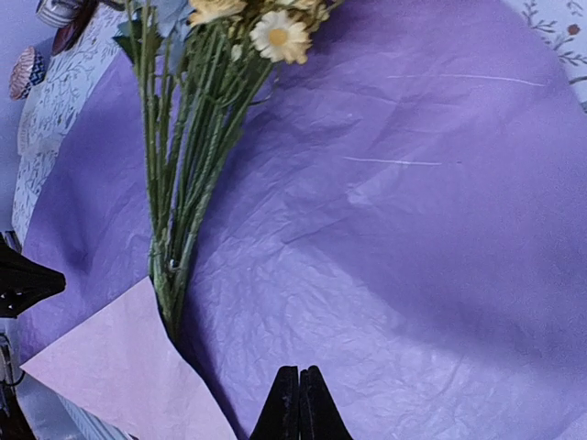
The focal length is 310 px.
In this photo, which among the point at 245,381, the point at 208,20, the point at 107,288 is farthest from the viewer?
the point at 107,288

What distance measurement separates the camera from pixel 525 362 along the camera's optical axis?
108 millimetres

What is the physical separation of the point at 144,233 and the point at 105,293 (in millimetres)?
90

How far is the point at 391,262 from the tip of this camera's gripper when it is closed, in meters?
0.073

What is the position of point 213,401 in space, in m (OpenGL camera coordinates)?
(-0.057, -0.128, -0.187)

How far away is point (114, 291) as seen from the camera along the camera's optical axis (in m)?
0.247

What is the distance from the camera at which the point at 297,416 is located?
2.61 inches

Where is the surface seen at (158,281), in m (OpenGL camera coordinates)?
(-0.085, -0.040, -0.180)

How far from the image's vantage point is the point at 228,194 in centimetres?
18.4

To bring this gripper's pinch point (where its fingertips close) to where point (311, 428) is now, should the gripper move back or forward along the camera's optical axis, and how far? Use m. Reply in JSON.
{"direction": "back", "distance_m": 0.035}

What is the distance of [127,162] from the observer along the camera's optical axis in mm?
246

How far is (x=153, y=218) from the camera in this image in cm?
16.8

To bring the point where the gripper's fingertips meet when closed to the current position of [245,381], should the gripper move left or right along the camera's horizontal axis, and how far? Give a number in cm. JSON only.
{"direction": "left", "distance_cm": 3.2}

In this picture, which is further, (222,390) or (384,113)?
(222,390)

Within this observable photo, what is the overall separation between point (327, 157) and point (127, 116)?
20.7 cm

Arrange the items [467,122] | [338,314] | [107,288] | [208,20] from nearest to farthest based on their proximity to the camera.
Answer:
[208,20] < [467,122] < [338,314] < [107,288]

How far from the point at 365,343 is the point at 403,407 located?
0.136 ft

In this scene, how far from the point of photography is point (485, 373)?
116mm

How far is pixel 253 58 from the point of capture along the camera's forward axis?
0.419ft

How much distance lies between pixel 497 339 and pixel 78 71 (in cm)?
53.9

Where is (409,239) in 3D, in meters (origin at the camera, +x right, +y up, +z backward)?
(0.054, -0.010, -0.139)

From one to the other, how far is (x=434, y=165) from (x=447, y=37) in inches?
2.86

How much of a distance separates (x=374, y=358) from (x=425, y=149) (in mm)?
105

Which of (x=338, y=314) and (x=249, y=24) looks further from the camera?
(x=338, y=314)

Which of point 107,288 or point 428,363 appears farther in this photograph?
point 107,288

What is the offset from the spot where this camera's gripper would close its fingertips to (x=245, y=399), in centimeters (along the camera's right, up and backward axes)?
(-3.3, -6.4, -8.3)

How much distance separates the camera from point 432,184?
135 millimetres
